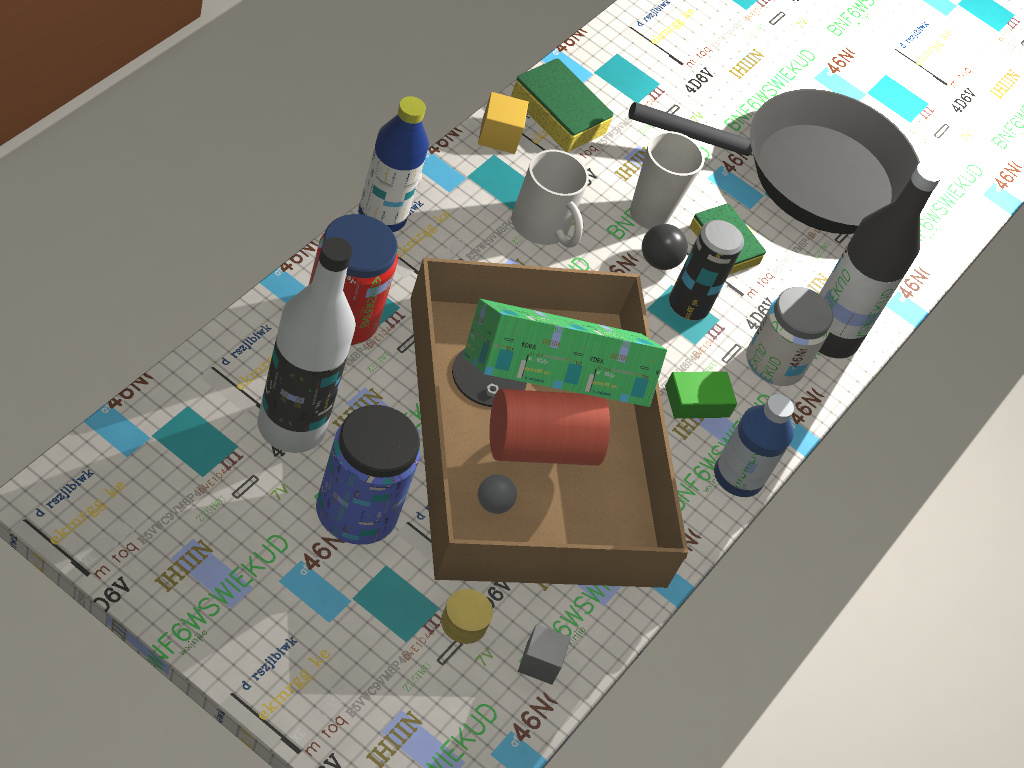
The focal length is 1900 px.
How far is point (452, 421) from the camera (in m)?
2.138
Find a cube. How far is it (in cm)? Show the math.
Position in the image: (544, 654)
Endpoints: (535, 678), (553, 631)
Apparent size = √((553 − 535)² + (678 − 631)²) = 50 px
Physical size ≈ 5.2 cm
Distance from the camera = focal length × physical size ÷ apparent size = 1900 × 5.2 ÷ 50 = 197.6 cm
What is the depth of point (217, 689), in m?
1.879
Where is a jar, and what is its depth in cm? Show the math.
Position in the image: (790, 336)
Endpoints: (766, 380), (814, 291)
Apparent size = √((814 − 766)² + (380 − 291)²) = 101 px
Physical size ≈ 12.1 cm
Distance from the camera = focal length × physical size ÷ apparent size = 1900 × 12.1 ÷ 101 = 227.6 cm
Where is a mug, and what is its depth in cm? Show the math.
Position in the image: (549, 427)
Endpoints: (490, 424), (609, 430)
Apparent size = √((609 − 490)² + (430 − 424)²) = 119 px
Physical size ≈ 13.1 cm
Distance from the camera = focal length × physical size ÷ apparent size = 1900 × 13.1 ÷ 119 = 209.2 cm
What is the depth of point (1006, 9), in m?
2.833
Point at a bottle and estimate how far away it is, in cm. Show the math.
Position in the image: (309, 356)
Endpoints: (277, 335), (347, 353)
Apparent size = √((347 − 277)² + (353 − 335)²) = 72 px
Physical size ≈ 7.3 cm
Distance from the camera = focal length × physical size ÷ apparent size = 1900 × 7.3 ÷ 72 = 192.6 cm
